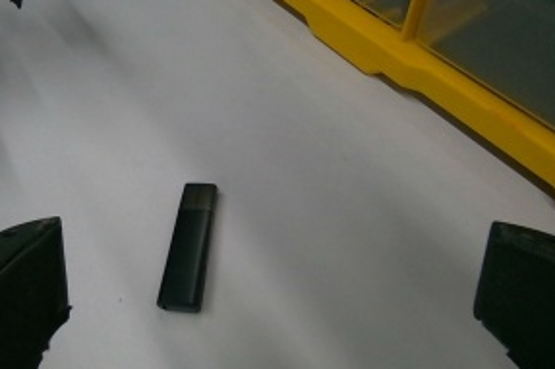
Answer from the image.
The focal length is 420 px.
[request] Locate the small black stick and estimate the distance from the camera (metres).
[reply] <188, 248>, 0.183 m
